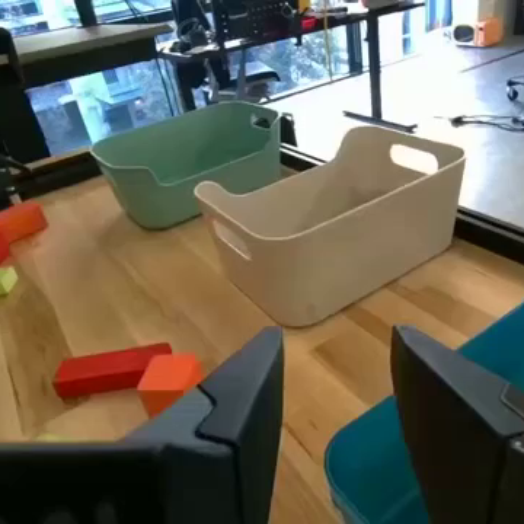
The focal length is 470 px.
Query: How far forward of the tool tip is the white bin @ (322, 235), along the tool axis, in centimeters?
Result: 20 centimeters
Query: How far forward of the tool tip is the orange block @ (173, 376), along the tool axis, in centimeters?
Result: 14 centimeters
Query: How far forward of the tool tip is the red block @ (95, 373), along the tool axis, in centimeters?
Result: 17 centimeters
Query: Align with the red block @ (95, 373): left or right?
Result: Left
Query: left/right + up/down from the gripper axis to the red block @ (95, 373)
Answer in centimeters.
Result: 15 centimeters to the left / 12 centimeters down
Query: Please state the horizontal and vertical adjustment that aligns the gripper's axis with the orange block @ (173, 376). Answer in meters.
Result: 0.08 meters to the left / 0.11 meters down
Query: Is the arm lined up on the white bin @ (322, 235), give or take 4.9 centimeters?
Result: Yes
